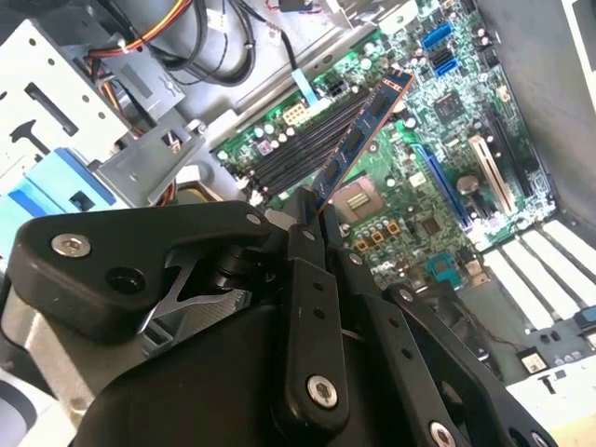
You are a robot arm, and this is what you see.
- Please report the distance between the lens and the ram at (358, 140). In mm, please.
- The distance from the camera to the ram at (358, 140) is 154 millimetres.
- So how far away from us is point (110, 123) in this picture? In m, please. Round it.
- Relative to the camera, point (110, 123) sits at a depth of 0.19 metres.
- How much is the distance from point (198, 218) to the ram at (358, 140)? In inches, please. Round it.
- Measured point to point, point (198, 218) and the ram at (358, 140) are 3 inches apart.
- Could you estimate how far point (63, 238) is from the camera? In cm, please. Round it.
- The estimated depth of point (63, 238) from the camera is 7 centimetres.
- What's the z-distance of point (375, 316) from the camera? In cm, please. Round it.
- Point (375, 316) is at a depth of 9 centimetres.
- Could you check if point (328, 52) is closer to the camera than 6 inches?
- No
